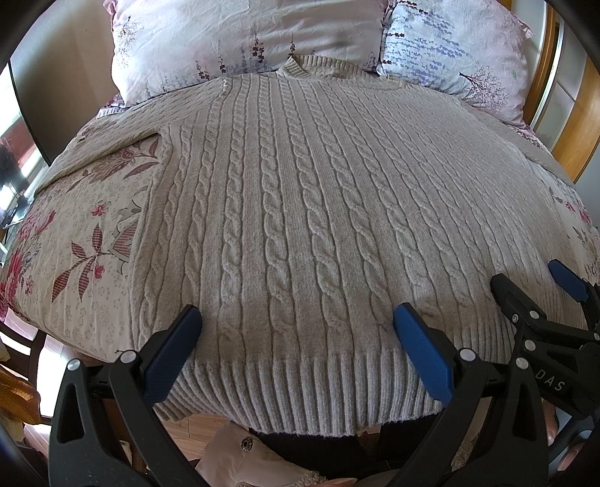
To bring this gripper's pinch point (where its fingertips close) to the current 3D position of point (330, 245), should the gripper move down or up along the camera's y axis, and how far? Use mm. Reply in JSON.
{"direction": "up", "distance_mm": 34}

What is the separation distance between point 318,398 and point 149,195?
179 millimetres

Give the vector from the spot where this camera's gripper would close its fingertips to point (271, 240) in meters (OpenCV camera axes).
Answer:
(-0.015, -0.037, 0.001)

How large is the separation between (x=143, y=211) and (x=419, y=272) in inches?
7.47

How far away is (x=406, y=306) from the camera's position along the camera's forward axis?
0.099 meters

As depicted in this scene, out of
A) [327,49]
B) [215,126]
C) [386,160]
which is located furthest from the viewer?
[327,49]

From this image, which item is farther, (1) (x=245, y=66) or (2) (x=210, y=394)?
(1) (x=245, y=66)

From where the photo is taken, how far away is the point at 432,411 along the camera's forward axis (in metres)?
0.080

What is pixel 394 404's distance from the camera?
8.4 centimetres

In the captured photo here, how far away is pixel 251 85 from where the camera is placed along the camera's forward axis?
27.3 cm

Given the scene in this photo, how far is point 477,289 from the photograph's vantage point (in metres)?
0.110

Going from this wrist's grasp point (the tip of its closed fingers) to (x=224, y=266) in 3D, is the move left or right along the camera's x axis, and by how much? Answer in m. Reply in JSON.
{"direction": "left", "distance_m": 0.041}

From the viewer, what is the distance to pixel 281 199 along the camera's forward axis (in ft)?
0.488

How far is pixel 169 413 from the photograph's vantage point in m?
0.083

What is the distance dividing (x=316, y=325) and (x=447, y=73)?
0.471m

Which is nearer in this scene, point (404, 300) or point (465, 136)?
point (404, 300)

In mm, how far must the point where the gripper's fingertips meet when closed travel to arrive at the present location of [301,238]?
38

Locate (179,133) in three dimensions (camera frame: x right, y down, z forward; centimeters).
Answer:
(-12.3, -11.6, 19.6)

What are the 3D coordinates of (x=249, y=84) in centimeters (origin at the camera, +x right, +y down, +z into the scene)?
(-7.3, -23.8, 27.6)

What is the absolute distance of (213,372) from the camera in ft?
0.298

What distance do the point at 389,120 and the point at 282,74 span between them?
206mm

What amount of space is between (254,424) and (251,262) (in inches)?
3.41

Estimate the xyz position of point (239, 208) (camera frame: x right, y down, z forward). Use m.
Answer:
(-0.039, -0.024, 0.146)

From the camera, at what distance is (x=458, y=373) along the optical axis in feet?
0.181

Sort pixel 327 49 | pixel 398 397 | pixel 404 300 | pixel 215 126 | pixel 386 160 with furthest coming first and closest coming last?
1. pixel 327 49
2. pixel 215 126
3. pixel 386 160
4. pixel 404 300
5. pixel 398 397

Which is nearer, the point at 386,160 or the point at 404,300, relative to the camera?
the point at 404,300

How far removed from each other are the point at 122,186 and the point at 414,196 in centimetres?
26.3
